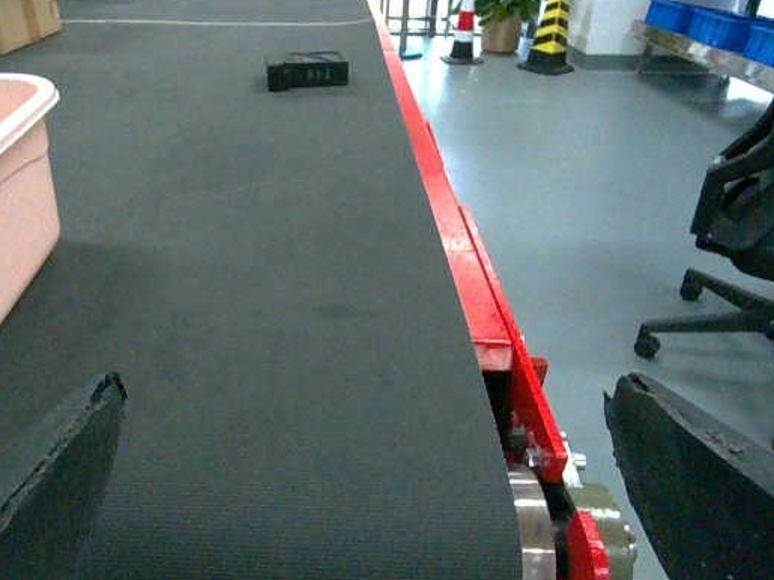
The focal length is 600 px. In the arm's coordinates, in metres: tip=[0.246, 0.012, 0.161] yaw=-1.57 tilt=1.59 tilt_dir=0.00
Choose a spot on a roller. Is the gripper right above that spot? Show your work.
Roller: pixel (535, 531)
Going straight down, the gripper lands: below the picture
Gap right in the picture ≈ 0.118 m
Gap up in the picture ≈ 0.143 m
Picture right, in the arm's axes = (cos(yaw), sin(yaw)) = (cos(-1.57), sin(-1.57)) = (0.001, -1.000)
Picture up, in the arm's axes = (-sin(yaw), cos(yaw)) = (1.000, 0.001)
Move = gap right × picture right + gap up × picture up = 0.118 × (0.001, -1.000) + 0.143 × (1.000, 0.001) = (0.143, -0.118) m
New position = tip + move = (0.246, 0.012) + (0.143, -0.118) = (0.389, -0.106) m
Distance to move = √(0.143² + (-0.118)²) = 0.185 m
Lined up (within 0.02 m)? 0.185 ≥ 0.02, so no
